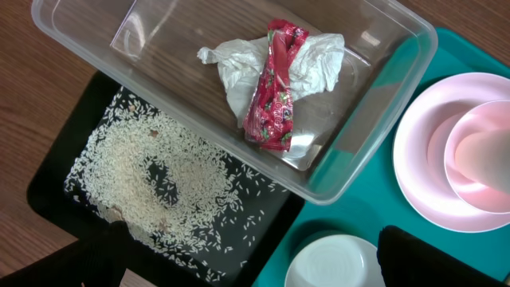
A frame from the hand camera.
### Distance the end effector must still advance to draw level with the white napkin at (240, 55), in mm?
202 millimeters

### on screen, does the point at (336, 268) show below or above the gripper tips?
below

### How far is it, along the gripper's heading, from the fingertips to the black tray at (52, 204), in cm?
17.7 centimeters

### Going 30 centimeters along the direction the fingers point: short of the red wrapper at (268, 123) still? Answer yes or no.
no

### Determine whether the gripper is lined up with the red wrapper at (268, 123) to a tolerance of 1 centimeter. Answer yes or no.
no

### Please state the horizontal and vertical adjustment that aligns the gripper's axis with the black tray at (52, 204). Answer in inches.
left by 9.8 inches, down by 5.2 inches

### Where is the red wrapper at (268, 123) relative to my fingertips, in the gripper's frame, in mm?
right by 13 millimeters, down by 27 millimeters, forward by 180 millimeters

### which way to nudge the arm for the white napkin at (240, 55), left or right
left

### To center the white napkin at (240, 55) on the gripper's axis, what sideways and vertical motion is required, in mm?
left by 16 millimeters, up by 38 millimeters

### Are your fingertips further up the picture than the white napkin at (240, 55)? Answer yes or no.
no

